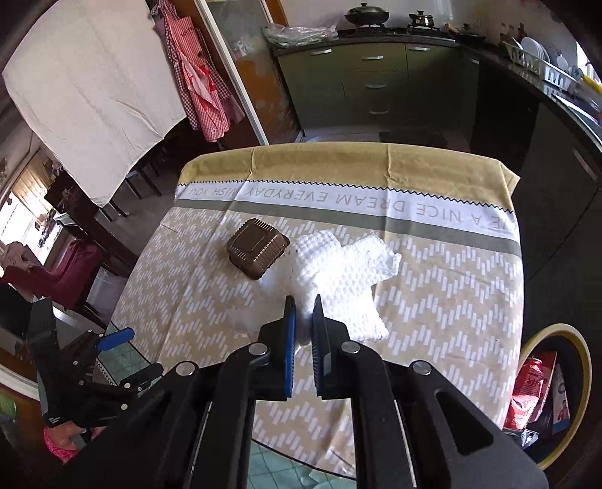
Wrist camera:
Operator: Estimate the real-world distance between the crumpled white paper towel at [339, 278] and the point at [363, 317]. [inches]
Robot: ~1.2 inches
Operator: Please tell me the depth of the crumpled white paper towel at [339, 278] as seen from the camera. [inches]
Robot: It's 5.6 inches away.
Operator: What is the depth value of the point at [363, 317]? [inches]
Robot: 5.4 inches or so.
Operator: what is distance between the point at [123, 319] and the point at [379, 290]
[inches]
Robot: About 16.0 inches apart.
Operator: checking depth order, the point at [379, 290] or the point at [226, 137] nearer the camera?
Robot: It's the point at [379, 290].
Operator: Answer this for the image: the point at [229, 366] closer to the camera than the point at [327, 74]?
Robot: yes
